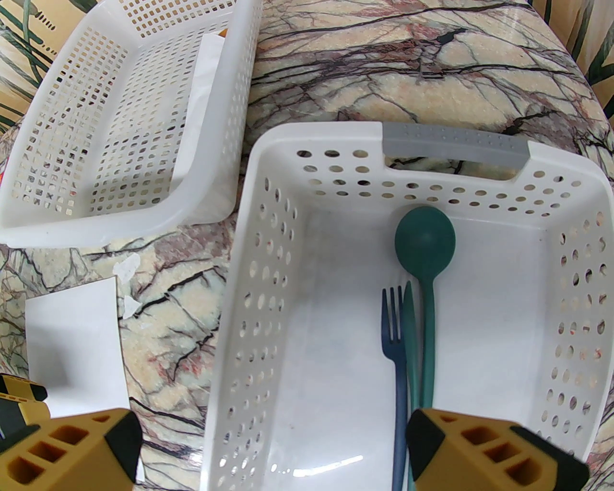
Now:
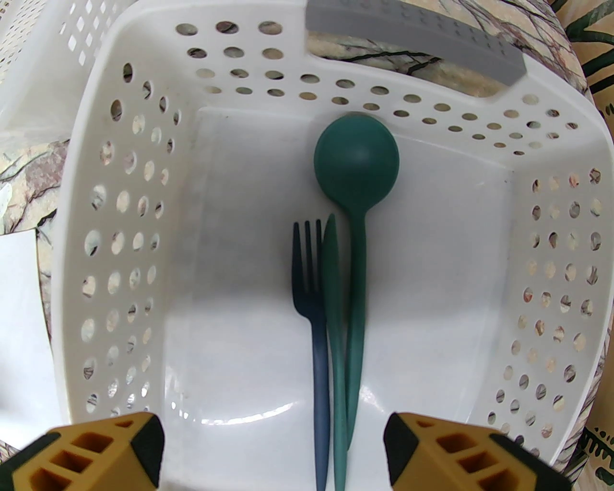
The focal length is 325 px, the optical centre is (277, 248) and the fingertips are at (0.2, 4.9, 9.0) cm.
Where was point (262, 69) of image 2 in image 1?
[355, 179]
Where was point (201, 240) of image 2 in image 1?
[313, 305]
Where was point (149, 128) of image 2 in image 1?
[279, 222]
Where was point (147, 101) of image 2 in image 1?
[278, 203]
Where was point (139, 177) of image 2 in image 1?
[274, 257]
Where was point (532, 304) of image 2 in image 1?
[564, 334]
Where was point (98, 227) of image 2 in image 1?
[252, 290]
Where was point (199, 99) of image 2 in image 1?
[309, 199]
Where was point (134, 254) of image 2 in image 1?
[269, 312]
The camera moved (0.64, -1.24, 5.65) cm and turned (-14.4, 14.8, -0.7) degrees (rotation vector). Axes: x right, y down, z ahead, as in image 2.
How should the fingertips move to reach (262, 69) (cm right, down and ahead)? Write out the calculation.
Same point in image 1: (355, 179)
Lens distortion: too large to triangulate
Depth by eye ≈ 11.4 cm
Right of the camera ≈ -0.6 cm
Down from the camera ≈ -7.1 cm
Offset = (right, down, depth) − fingertips = (-0.6, -7.1, 11.4) − (0.2, 4.9, 9.0) = (-0.8, -12.0, 2.4) cm
Would closing now pinch that exact spot? no
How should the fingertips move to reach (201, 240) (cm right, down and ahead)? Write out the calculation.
Same point in image 1: (313, 305)
Lens distortion: small, but the point shifts too little to triangulate reliably
Depth by eye ≈ 16.0 cm
Right of the camera = (x − centre x) × depth ÷ focal length = (201 − 277) × 16.0 ÷ 325 = -3.7 cm
Down from the camera = (y − centre y) × depth ÷ focal length = (240 − 248) × 16.0 ÷ 325 = -0.4 cm
Offset = (right, down, depth) − fingertips = (-3.7, -0.4, 16.0) − (0.2, 4.9, 9.0) = (-3.9, -5.3, 7.0) cm
Would closing now pinch that exact spot? no
